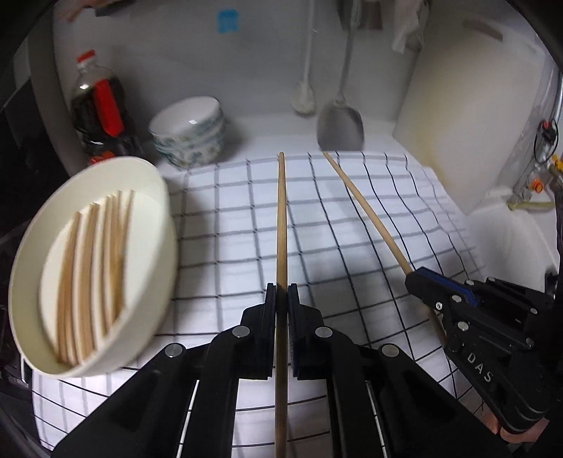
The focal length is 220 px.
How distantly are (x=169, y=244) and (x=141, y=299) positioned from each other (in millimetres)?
67

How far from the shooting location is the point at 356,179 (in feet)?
1.038

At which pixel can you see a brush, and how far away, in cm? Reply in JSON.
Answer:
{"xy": [304, 95], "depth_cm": 33.8}

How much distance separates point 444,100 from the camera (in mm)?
265

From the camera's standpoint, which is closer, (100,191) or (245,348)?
(245,348)

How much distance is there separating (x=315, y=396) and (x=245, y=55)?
470 mm

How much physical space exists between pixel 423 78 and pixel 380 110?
0.453 feet

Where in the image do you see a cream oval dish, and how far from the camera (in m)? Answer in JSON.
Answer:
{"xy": [155, 197], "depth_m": 0.245}

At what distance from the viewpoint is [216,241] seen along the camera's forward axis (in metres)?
0.248

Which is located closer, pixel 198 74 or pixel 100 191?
pixel 100 191

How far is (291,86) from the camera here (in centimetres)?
33.1

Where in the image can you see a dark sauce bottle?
[97, 113]

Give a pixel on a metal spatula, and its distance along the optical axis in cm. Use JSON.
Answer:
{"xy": [340, 123], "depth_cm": 31.9}

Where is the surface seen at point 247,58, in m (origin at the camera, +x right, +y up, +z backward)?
(-0.057, 0.300, -0.273)

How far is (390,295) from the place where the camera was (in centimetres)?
21.5

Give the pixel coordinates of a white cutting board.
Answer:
(468, 116)

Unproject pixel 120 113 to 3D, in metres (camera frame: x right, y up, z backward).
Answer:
(-0.247, 0.187, -0.223)

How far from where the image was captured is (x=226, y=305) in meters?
0.204

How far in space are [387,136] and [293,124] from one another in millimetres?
244

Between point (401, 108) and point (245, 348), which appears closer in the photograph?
point (245, 348)

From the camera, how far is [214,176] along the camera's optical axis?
0.293 metres

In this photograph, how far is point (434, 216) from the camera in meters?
0.282

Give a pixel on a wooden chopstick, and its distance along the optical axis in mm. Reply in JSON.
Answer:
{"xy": [282, 218], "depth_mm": 155}
